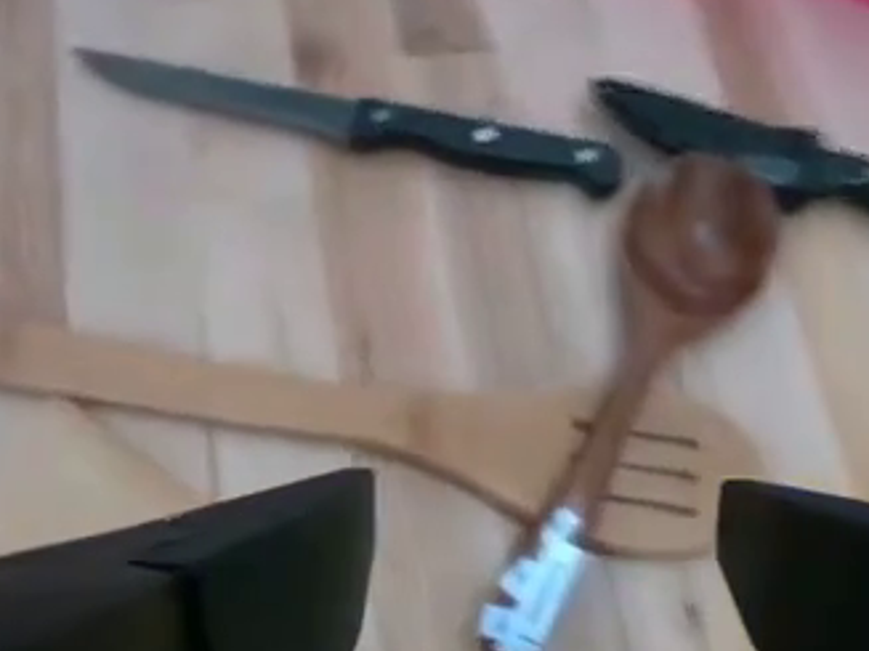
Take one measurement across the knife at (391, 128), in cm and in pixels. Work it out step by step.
Real size ≈ 20.8 cm
Opposite edges: (88, 69), (620, 174)
Size in the image = √((620 - 88)² + (174 - 69)²) = 542 px
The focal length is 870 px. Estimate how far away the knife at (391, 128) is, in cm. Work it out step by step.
Depth = focal length · real size / size in the image = 870 · 20.8 / 542 = 33.4 cm
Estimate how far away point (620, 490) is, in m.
0.297
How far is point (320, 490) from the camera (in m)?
0.094
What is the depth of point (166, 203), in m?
0.314
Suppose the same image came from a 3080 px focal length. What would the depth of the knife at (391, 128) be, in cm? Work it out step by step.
Depth = focal length · real size / size in the image = 3080 · 20.8 / 542 = 118.2 cm
